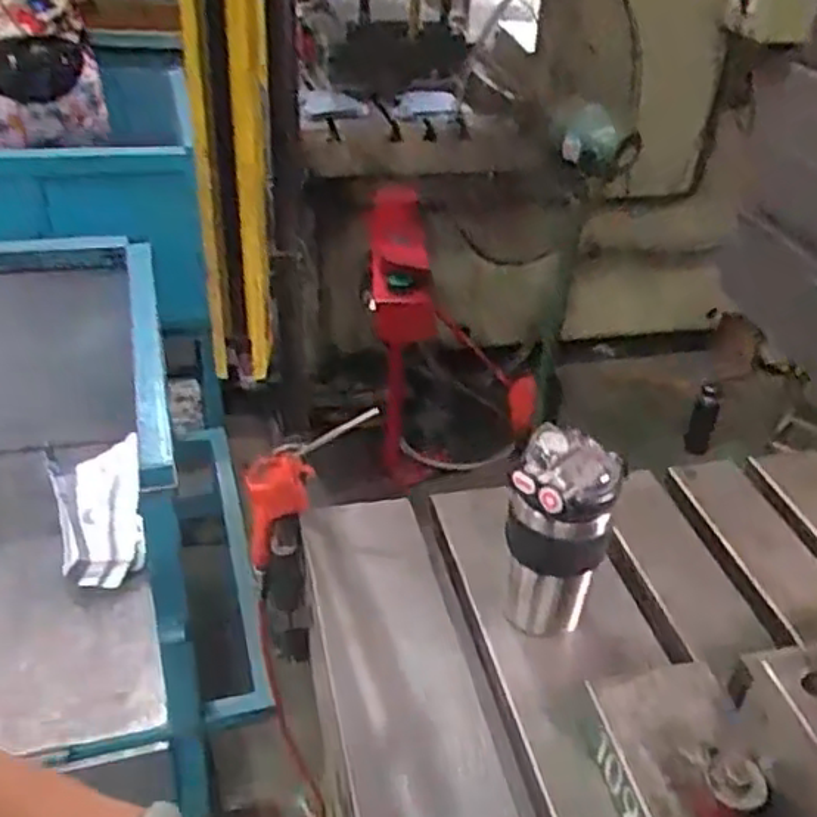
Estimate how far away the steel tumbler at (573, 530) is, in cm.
70.4
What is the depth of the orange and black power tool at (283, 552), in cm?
85.5
